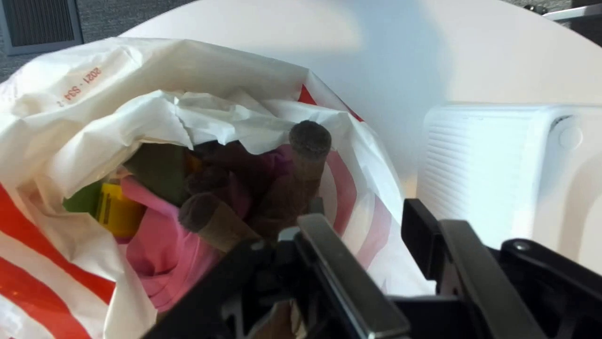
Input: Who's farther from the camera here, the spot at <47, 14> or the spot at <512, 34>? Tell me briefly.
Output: The spot at <47, 14> is deeper.
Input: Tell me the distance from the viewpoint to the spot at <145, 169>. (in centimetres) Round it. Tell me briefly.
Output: Roughly 28cm.
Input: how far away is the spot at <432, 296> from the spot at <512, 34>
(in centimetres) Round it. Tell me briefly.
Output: 34cm
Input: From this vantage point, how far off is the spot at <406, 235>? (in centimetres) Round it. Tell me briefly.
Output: Roughly 17cm.
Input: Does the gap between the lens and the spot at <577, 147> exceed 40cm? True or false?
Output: False.
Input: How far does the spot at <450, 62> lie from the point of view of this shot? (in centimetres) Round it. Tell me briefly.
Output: Somewhere near 34cm.
